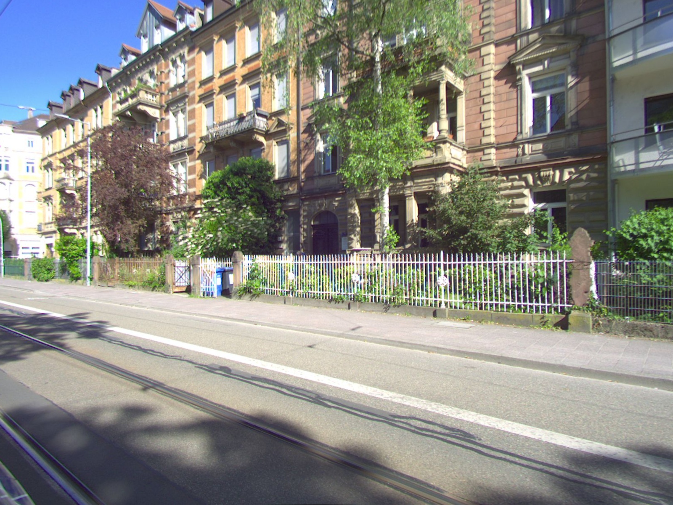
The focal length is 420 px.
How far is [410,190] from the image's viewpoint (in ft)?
48.4

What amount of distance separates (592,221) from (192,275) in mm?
14892

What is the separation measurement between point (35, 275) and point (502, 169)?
96.2 feet

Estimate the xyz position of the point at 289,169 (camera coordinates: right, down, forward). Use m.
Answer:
(-2.42, -4.09, 21.17)

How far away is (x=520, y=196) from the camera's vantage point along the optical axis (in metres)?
14.3

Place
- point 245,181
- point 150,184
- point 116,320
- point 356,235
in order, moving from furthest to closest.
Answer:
point 150,184 → point 245,181 → point 356,235 → point 116,320

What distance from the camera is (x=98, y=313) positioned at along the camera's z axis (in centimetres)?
1142

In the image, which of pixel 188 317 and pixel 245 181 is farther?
pixel 245 181

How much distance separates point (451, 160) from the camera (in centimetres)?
1373

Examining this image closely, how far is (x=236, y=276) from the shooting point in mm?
16753

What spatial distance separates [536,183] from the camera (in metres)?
14.0

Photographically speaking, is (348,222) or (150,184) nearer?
(348,222)

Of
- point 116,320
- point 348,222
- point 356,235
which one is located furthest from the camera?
point 348,222

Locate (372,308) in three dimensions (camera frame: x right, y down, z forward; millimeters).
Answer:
(914, 1403, 10875)

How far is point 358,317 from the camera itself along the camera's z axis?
968 cm

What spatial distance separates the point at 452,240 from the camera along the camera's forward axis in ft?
43.2

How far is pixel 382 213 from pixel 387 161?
150 inches

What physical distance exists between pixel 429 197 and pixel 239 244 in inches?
347

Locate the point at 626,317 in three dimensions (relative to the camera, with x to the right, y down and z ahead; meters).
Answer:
(5.09, 1.12, 7.61)

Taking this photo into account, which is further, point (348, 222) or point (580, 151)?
point (348, 222)

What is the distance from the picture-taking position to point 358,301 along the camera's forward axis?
11.1m

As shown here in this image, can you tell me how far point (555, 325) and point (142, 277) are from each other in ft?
54.8

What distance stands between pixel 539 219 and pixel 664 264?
3601 mm
